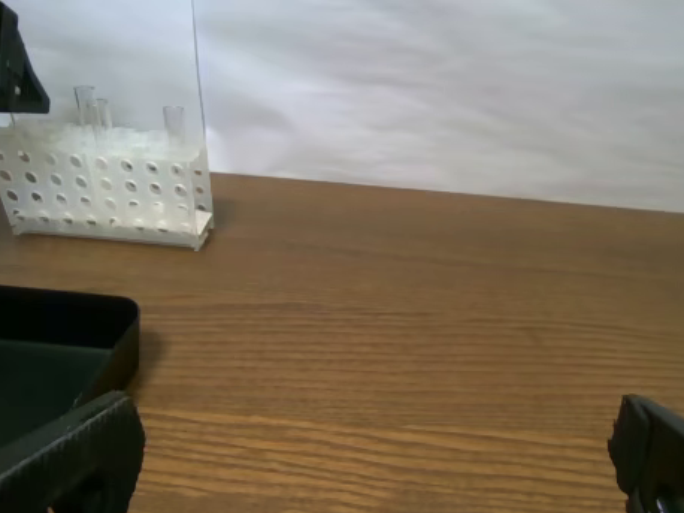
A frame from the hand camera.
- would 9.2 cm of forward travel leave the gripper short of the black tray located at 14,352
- yes
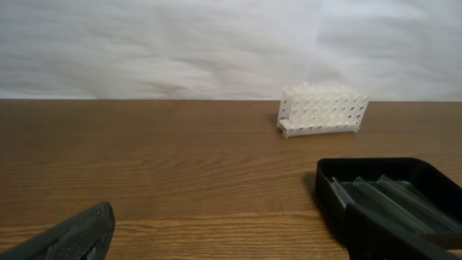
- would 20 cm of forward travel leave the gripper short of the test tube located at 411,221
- no
